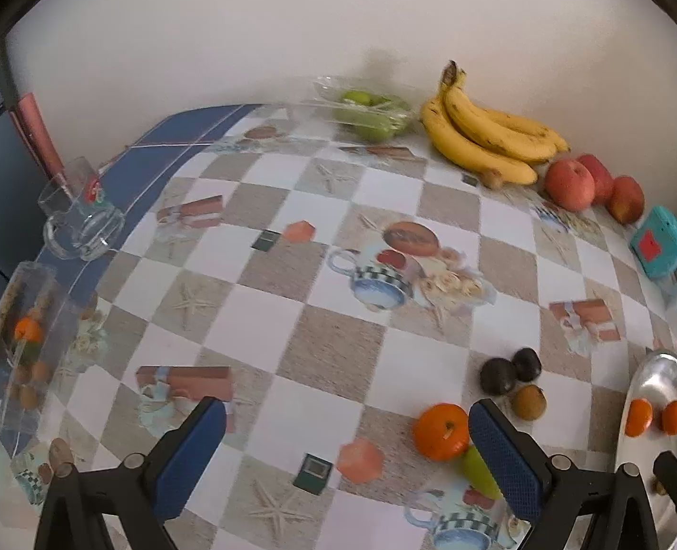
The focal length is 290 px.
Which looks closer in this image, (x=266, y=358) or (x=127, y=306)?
(x=266, y=358)

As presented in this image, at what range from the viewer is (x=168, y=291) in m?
0.241

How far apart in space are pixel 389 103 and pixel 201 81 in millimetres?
409

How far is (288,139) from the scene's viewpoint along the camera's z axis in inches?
14.94

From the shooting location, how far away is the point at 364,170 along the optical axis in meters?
0.321

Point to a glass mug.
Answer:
(78,211)

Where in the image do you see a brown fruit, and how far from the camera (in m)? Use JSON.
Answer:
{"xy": [530, 402], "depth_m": 0.155}

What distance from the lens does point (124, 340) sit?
0.213 meters

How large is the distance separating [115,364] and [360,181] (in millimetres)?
307

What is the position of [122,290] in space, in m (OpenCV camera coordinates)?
(-0.225, 0.008, 0.245)

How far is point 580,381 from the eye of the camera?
0.176 metres

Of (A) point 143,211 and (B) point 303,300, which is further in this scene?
(A) point 143,211

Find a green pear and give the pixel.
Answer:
(480, 471)

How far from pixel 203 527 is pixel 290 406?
0.116 m

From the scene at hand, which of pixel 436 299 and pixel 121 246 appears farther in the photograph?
pixel 121 246

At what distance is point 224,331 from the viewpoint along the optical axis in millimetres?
216

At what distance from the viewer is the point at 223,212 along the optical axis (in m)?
0.294

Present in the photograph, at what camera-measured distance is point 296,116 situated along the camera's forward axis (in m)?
0.390

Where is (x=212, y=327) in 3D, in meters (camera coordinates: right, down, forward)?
(-0.102, 0.040, 0.218)

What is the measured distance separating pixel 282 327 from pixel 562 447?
24.6cm
